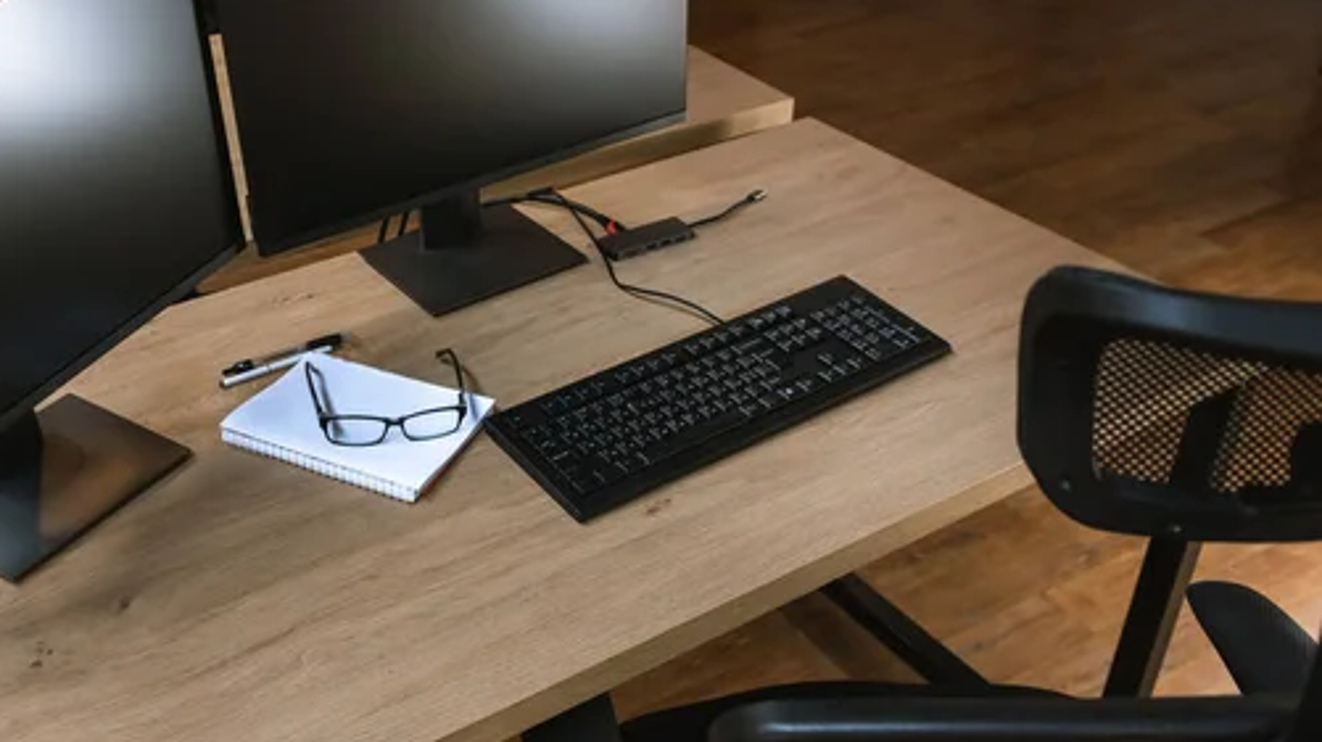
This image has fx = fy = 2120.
Q: What's the camera's distance to the black pen?
A: 2.05 metres
B: 3.99 metres
C: 15.12 metres
D: 7.77 metres
A: A: 2.05 metres
Q: Along the viewing direction, how far away is the eyeglasses?
A: 4.05 metres
B: 1.94 metres
A: B: 1.94 metres
Q: The white notepad, length end to end?
A: 0.11 metres
B: 0.22 metres
A: B: 0.22 metres
Q: From the image, estimate how long the eyeglasses really is.
A: 0.06 metres
B: 0.30 metres
C: 0.03 metres
D: 0.14 metres
A: D: 0.14 metres
Q: Find the distance between the white notepad and the camera.
A: 3.05 metres
B: 0.84 metres
C: 1.29 metres
D: 1.98 metres
A: D: 1.98 metres
